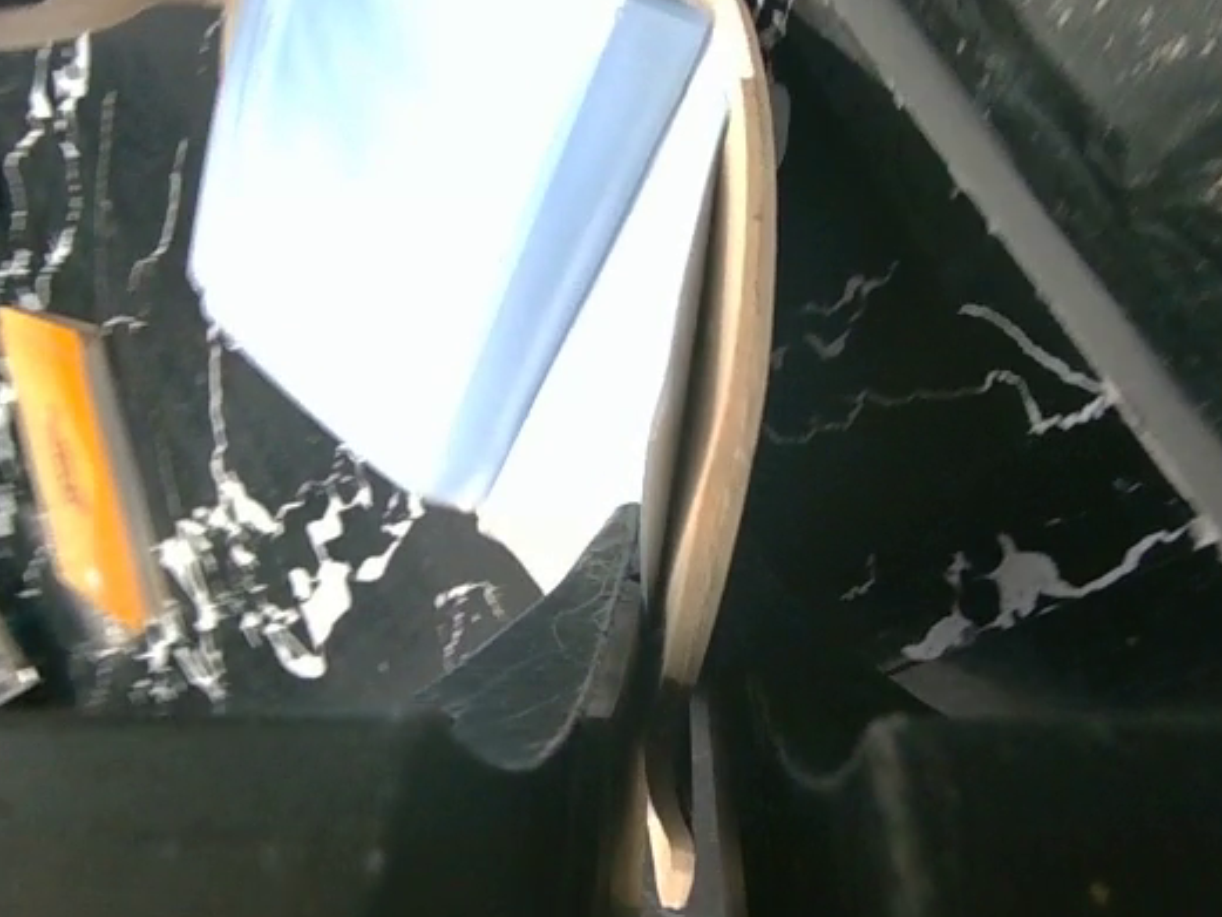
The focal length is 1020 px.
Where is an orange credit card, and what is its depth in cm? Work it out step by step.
Pixel: (87, 498)
Edges: (45, 316), (124, 632)
Size in the image = √((124 − 45)² + (632 − 316)²) = 326 px
Real size ≈ 9.7 cm
Distance from the camera = focal length × real size ÷ size in the image = 1020 × 9.7 ÷ 326 = 30.3 cm
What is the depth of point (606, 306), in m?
0.147
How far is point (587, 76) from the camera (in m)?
0.124
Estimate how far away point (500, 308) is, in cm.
14.7
